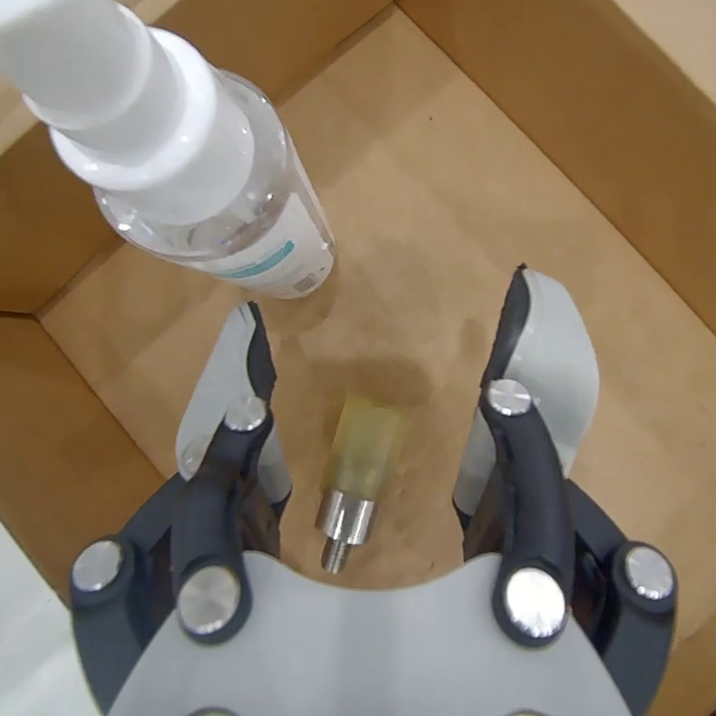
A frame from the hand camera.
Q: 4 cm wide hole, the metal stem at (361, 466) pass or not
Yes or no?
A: yes
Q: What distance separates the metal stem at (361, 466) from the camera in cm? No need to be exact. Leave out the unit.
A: 16
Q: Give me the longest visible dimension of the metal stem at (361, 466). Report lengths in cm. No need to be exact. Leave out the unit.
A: 6
